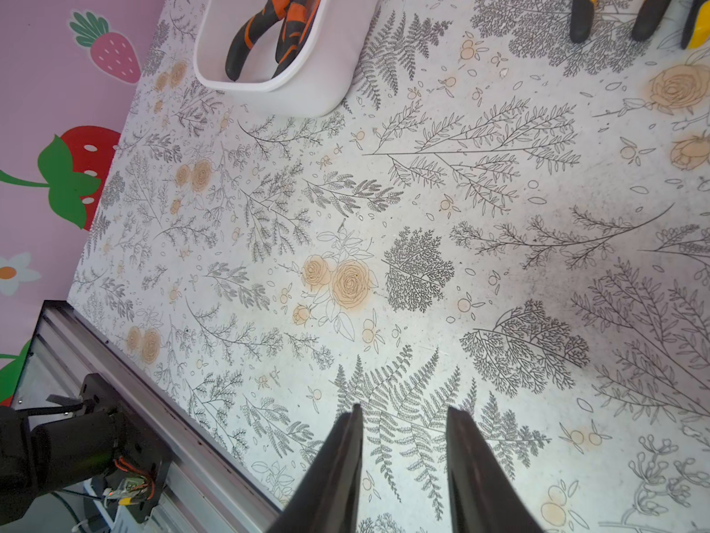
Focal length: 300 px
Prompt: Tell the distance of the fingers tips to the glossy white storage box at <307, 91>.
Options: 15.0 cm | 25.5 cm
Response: 25.5 cm

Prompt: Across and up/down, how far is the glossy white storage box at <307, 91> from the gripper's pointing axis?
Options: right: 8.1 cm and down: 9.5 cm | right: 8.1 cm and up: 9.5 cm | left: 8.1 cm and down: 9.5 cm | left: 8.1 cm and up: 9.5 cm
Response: left: 8.1 cm and up: 9.5 cm

